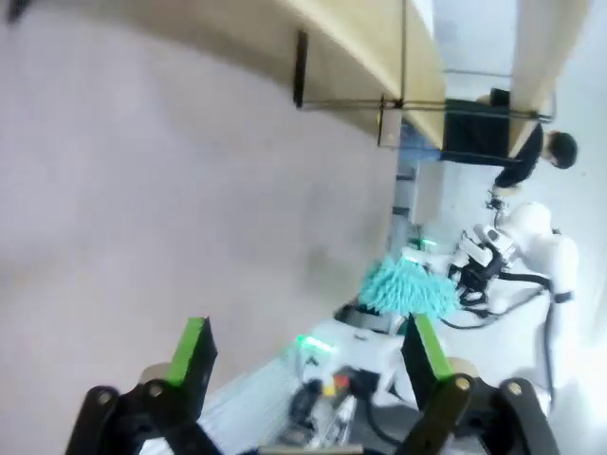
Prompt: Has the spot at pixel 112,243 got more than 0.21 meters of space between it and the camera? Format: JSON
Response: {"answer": true}

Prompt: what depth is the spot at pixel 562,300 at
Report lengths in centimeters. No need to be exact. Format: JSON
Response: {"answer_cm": 65}

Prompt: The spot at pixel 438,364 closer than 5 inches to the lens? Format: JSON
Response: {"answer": true}

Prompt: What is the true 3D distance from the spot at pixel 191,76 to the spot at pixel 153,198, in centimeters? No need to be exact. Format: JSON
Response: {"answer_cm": 13}

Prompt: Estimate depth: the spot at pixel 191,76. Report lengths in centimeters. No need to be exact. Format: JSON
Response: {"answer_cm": 32}

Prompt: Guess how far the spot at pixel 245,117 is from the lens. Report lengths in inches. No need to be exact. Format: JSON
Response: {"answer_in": 16}

